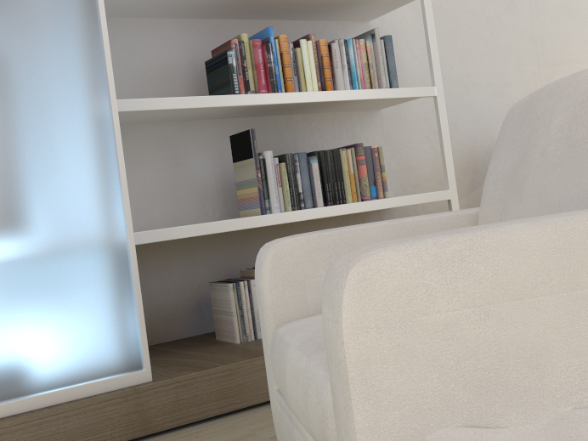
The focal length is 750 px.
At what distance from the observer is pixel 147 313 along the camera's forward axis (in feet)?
10.1

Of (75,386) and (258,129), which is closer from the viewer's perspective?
(75,386)

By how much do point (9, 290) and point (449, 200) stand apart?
1939mm

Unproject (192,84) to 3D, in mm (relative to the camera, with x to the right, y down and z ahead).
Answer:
(-439, -587, 3232)

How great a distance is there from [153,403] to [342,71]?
158 cm

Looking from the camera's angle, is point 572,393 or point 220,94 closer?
point 572,393

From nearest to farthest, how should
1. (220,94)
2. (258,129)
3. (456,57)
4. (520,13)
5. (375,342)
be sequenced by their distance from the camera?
(375,342) → (220,94) → (258,129) → (456,57) → (520,13)

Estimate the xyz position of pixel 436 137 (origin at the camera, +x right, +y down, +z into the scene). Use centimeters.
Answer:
(74, -44, 393)

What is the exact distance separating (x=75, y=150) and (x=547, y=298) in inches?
62.4

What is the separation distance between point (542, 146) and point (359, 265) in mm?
752

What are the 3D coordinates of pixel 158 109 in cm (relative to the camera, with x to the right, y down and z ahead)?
(-48, -40, 266)

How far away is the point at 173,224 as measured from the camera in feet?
10.4

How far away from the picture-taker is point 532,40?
14.2ft

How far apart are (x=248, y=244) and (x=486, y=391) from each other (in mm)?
2265

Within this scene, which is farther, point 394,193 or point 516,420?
point 394,193

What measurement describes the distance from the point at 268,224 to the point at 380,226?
100 centimetres

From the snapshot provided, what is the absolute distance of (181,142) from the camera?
10.5ft

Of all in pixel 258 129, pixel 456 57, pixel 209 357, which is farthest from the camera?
pixel 456 57

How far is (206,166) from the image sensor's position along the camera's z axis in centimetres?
325

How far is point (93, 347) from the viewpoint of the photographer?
229cm

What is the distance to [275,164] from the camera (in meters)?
2.98

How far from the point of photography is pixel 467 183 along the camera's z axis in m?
4.02

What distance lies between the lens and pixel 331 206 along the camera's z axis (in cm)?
302
